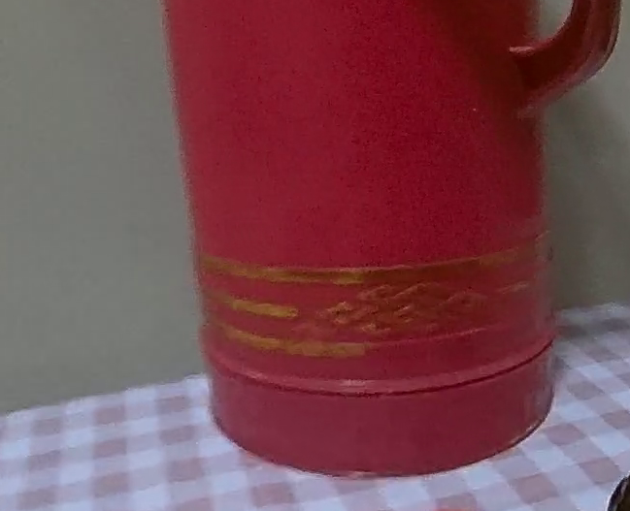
Estimate depth: the surface at 16,371. A rough figure will do. Don't use digits.
Three hundred sixty-seven millimetres

need distance the surface at 603,128 to the surface at 241,366
A rough figure will do. Don't use digits.
Two hundred seventy-four millimetres

Let me check the distance from the surface at 524,491 to the surface at 626,45. A rough figure will do. Don't use digits.
Two hundred ninety-six millimetres

Find the distance between the surface at 603,128 and the camera. A rough figure will do. Don't use digits.
Four hundred fourteen millimetres

